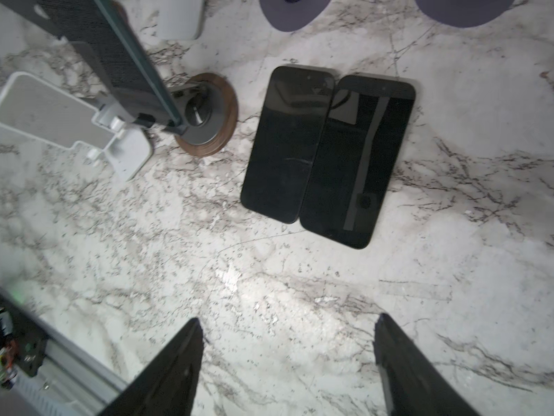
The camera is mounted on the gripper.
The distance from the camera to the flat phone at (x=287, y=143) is 23.9 centimetres.
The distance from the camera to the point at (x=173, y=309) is 29.9 centimetres.
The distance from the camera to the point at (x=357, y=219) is 21.6 centimetres.
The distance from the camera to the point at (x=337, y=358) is 23.1 centimetres.
